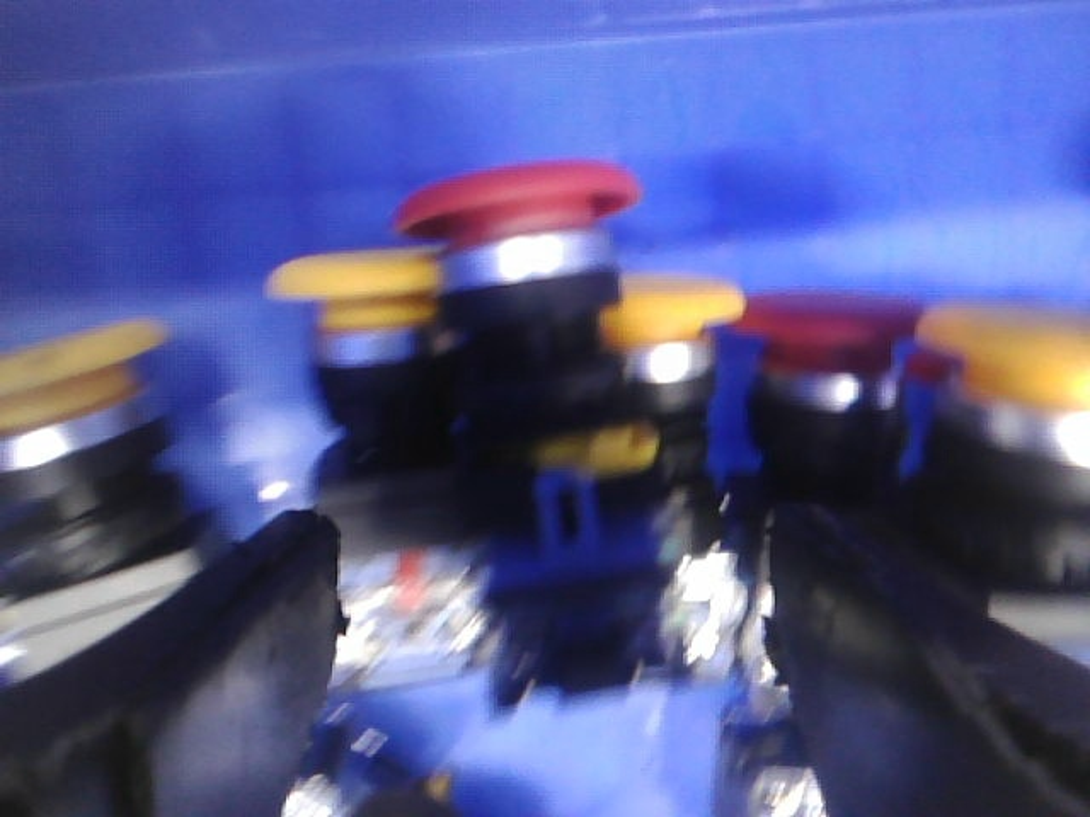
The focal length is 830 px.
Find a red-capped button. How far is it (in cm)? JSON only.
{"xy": [539, 196], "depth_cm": 11.6}
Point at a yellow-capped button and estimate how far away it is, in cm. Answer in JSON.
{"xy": [665, 307], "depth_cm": 14.6}
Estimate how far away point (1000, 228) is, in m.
0.183
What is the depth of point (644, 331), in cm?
14.8
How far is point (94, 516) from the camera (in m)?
0.140
